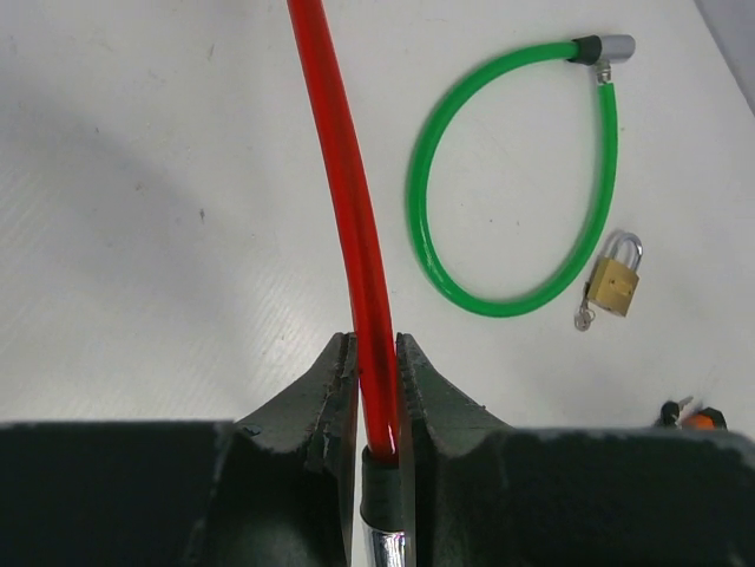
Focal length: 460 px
Query: Range to the brass padlock at 615,282?
Result: About 0.403 m.
Query: What is the maximum extent of the brass padlock at 615,282?
Result: About 0.075 m.
